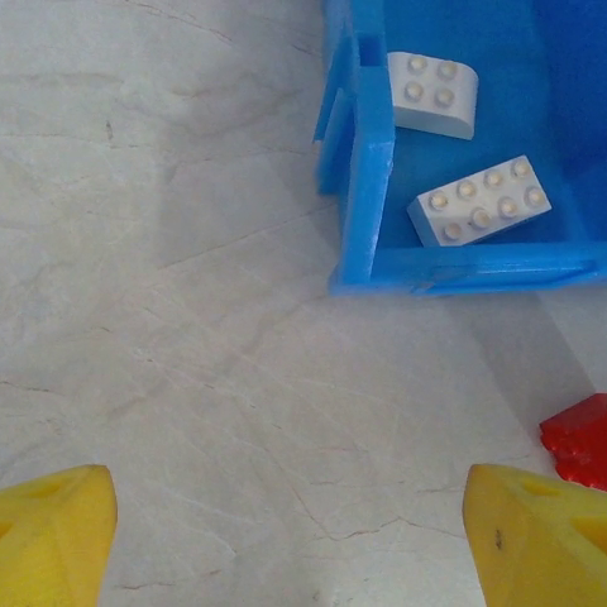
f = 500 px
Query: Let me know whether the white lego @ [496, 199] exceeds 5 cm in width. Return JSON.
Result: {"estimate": false}
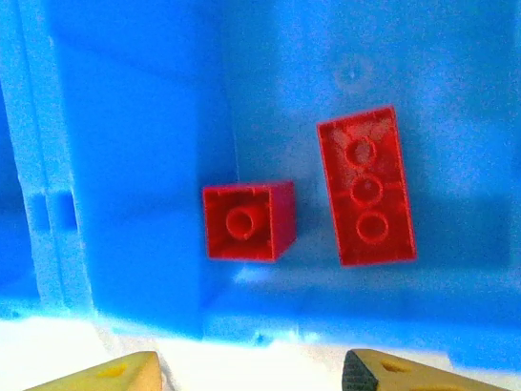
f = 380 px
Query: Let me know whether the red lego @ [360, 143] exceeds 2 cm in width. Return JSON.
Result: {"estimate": true}
